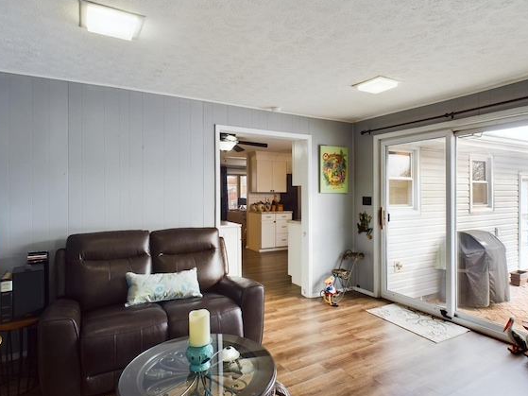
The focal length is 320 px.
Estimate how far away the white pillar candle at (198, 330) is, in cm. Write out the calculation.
Edge pixels: (198, 309), (199, 347)
Physical size ≈ 19.2 cm
Apparent size = √((199 - 198)² + (347 - 309)²) = 38 px
Depth = focal length × physical size / apparent size = 320 × 19.2 / 38 = 161.7 cm
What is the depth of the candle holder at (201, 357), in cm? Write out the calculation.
Edge pixels: (189, 339), (189, 369)
Physical size ≈ 15.0 cm
Apparent size = 369 - 339 = 30 px
Depth = focal length × physical size / apparent size = 320 × 15.0 / 30 = 160.0 cm
